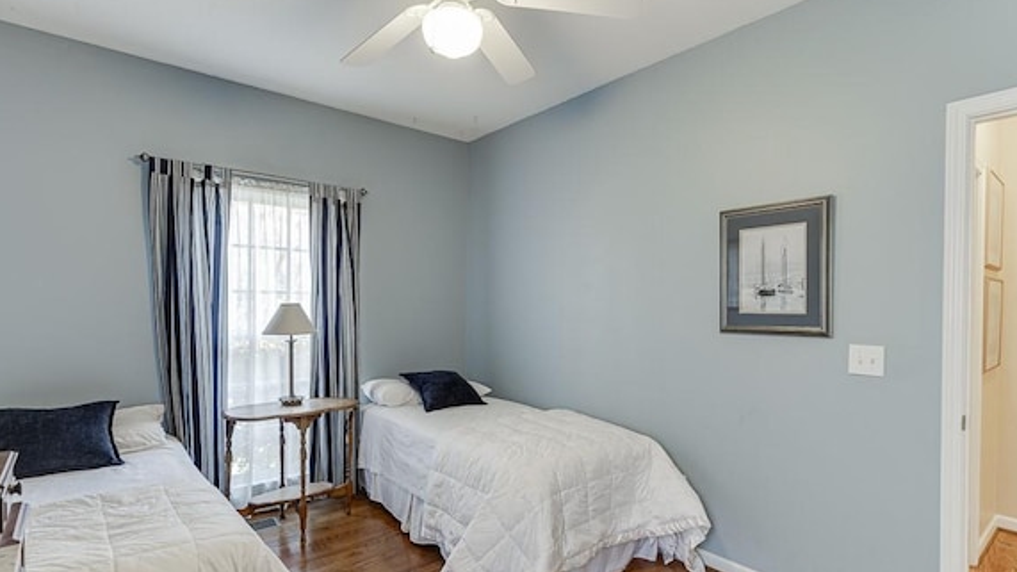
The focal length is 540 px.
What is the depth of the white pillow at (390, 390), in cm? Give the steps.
Opposite edges: (361, 393), (417, 392)
Real size ≈ 38.0 cm
Size in pixels = √((417 - 361)² + (393 - 392)²) = 56 px
Distance from the camera = focal length · real size / size in pixels = 540 · 38.0 / 56 = 366.4 cm
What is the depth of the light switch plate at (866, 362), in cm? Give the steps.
Opposite edges: (847, 360), (885, 360)
Real size ≈ 15.6 cm
Size in pixels = 885 - 847 = 38 px
Distance from the camera = focal length · real size / size in pixels = 540 · 15.6 / 38 = 221.7 cm
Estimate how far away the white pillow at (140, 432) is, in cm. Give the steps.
Opposite edges: (112, 430), (165, 431)
Real size ≈ 26.7 cm
Size in pixels = √((165 - 112)² + (431 - 430)²) = 53 px
Distance from the camera = focal length · real size / size in pixels = 540 · 26.7 / 53 = 272.0 cm
